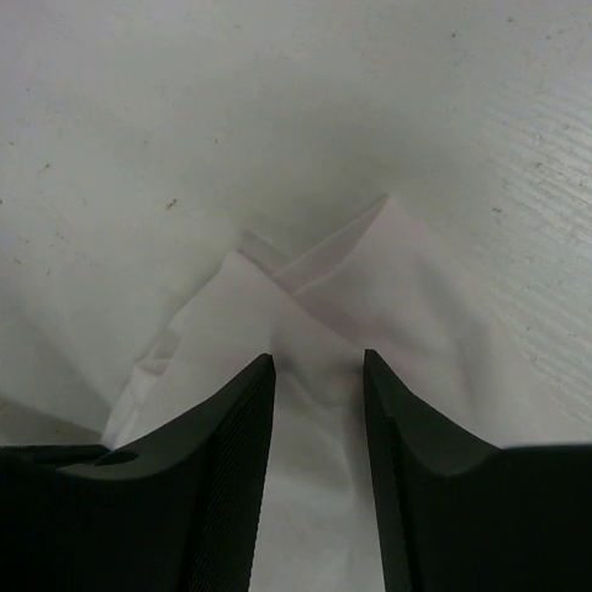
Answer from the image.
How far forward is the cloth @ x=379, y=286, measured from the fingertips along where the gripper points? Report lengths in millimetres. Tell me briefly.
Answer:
It's 23 mm.
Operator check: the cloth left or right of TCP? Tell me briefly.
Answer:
Confirmed: right.
